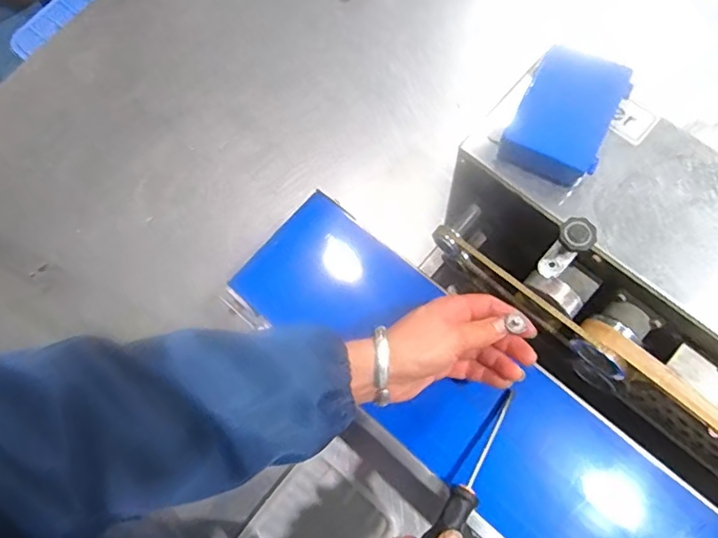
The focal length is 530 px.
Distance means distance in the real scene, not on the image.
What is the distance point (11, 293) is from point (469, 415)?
1.986ft

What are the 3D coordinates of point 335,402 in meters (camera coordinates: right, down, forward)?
(-0.016, 0.090, 0.354)

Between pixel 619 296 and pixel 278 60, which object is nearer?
pixel 619 296

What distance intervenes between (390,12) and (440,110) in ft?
0.64

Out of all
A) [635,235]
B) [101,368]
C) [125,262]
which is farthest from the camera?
[125,262]

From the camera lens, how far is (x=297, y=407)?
13.18 inches

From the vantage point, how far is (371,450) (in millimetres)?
629

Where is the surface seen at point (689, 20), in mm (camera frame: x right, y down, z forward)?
(519, -390, 827)

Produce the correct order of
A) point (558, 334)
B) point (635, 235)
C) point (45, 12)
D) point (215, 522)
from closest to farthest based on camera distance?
point (635, 235), point (558, 334), point (215, 522), point (45, 12)

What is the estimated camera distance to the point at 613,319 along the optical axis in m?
0.43

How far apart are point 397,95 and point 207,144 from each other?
28.3 cm

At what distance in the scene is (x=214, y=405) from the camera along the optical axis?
327mm

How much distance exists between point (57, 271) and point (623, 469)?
2.314 feet

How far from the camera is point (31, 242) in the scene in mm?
724

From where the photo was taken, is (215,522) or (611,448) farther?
(215,522)

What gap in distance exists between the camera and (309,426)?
0.34 m

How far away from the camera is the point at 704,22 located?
82.0 centimetres

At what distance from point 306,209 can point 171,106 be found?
0.35 m

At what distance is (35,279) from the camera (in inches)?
27.62

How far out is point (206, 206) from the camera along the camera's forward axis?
0.73 meters

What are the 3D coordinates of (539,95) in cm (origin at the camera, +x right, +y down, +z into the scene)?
(14.4, -13.8, 41.9)

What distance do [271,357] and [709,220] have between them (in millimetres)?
351

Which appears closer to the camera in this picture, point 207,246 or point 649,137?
point 649,137
